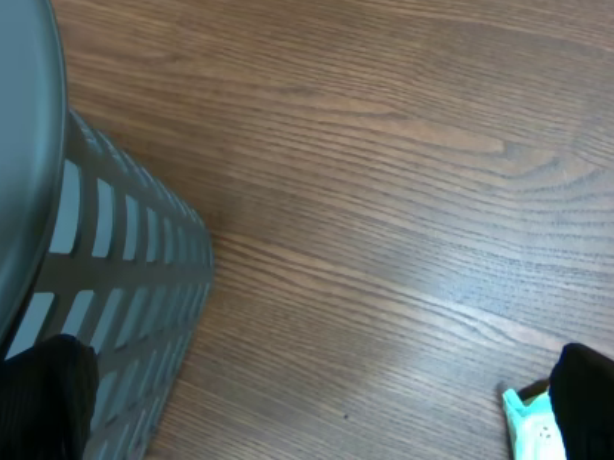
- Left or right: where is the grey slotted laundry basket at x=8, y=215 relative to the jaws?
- Left.
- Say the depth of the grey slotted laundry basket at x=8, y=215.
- 8.2 cm.
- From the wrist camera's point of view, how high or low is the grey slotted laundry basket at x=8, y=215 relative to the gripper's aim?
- Up by 3.3 cm.
